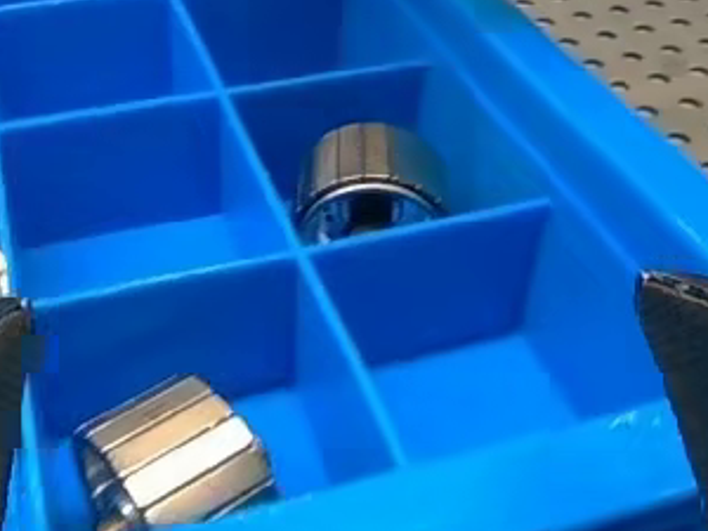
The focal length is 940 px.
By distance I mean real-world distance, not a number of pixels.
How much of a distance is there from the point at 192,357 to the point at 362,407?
4.0cm

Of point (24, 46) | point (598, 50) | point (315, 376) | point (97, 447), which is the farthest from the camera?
point (598, 50)

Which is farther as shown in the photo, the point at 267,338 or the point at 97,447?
the point at 267,338

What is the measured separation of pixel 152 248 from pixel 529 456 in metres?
0.12

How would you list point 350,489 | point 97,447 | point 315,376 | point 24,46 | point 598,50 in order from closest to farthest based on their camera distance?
point 350,489 < point 97,447 < point 315,376 < point 24,46 < point 598,50

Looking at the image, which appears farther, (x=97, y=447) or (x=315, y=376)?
(x=315, y=376)

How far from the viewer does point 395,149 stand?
0.20m

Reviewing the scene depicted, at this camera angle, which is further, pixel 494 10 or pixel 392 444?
pixel 494 10

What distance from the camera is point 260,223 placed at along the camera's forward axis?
7.52 inches

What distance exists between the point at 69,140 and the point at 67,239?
26mm

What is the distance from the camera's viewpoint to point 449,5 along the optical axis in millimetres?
205

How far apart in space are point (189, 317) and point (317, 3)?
0.12 metres

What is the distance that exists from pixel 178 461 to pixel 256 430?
4.3 centimetres

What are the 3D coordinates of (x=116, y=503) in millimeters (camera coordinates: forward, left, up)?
(141, 36, -36)

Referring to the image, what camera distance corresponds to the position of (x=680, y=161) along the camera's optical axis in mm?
165

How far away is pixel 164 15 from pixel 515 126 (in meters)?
0.10

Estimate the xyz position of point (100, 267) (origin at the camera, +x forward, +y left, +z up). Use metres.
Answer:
(0.207, 0.057, -0.001)

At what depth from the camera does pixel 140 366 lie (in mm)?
170

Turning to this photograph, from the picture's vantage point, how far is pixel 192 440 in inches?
5.58

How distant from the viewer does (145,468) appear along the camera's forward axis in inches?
5.39

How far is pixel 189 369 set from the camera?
17.5 cm

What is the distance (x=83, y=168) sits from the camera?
0.20m

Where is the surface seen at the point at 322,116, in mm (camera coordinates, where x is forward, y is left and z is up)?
(216, 8, 35)
